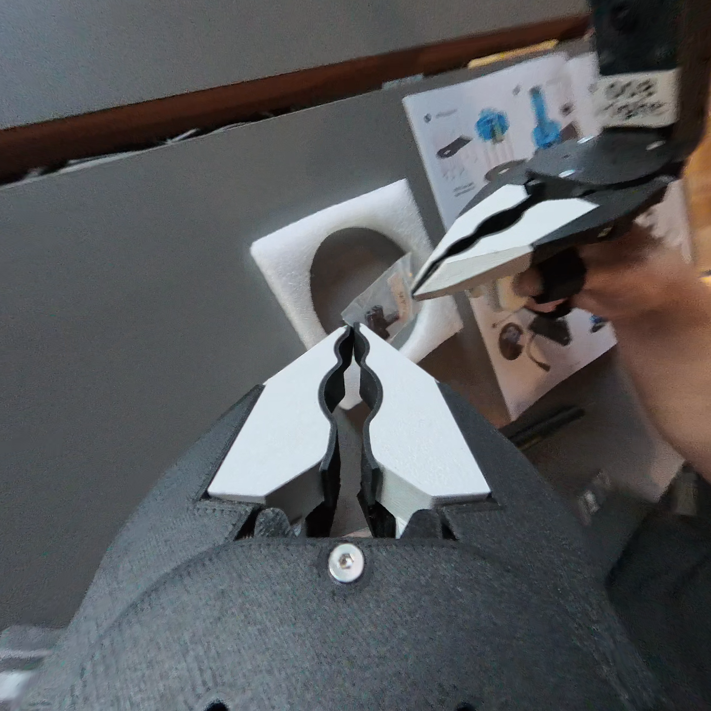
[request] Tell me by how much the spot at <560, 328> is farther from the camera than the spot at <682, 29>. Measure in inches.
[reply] 6.9 inches.
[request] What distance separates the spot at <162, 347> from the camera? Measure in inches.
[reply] 6.4 inches.
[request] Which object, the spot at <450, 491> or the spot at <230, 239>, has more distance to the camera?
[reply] The spot at <230, 239>.
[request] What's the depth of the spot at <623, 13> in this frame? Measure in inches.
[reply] 5.4 inches.
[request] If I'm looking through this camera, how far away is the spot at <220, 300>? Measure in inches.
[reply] 6.8 inches.
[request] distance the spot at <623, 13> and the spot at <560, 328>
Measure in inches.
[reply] 9.0 inches.
